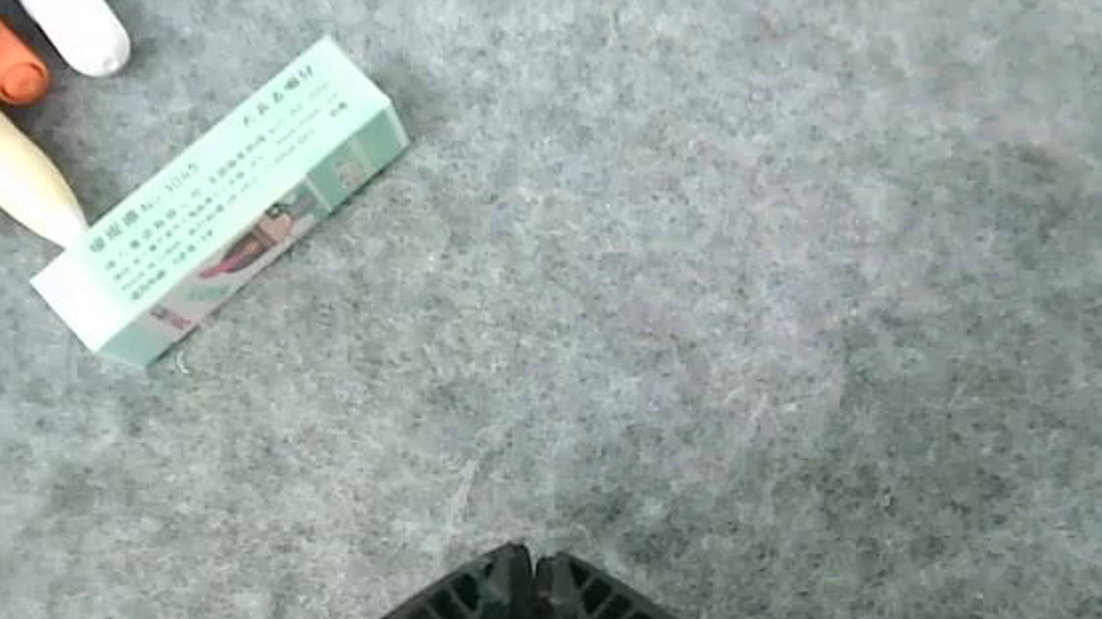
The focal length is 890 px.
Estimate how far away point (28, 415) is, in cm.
14.5
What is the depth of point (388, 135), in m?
0.144
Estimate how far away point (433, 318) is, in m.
0.148
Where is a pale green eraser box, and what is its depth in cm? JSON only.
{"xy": [221, 197], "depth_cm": 13.4}
